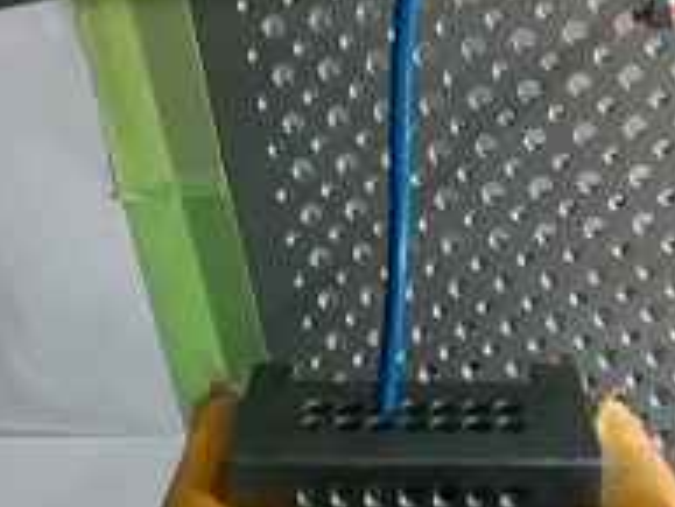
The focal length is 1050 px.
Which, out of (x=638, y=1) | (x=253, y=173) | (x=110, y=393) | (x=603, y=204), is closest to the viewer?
(x=638, y=1)

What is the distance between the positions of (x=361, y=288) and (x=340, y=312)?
0.051 feet

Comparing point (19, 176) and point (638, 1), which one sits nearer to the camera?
point (638, 1)

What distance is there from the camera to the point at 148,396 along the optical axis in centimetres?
50.8

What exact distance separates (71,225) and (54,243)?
0.044ft

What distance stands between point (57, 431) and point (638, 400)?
0.925ft

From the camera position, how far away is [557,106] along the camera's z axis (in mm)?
424

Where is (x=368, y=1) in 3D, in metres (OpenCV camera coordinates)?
(0.013, -0.101, 0.426)

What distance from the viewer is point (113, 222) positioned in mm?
483

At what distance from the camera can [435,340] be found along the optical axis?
465 millimetres

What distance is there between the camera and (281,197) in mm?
461

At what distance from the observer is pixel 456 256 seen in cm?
45.0

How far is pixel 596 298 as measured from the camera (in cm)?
44.2

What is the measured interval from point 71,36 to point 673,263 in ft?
0.89

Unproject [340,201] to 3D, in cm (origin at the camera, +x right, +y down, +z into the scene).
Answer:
(0.2, -2.3, 45.4)

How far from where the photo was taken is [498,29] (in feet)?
1.37

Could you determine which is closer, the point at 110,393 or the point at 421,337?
the point at 421,337

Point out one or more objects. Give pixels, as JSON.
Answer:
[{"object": "grey connector block", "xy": [414, 431]}, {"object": "blue cable", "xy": [403, 145]}]
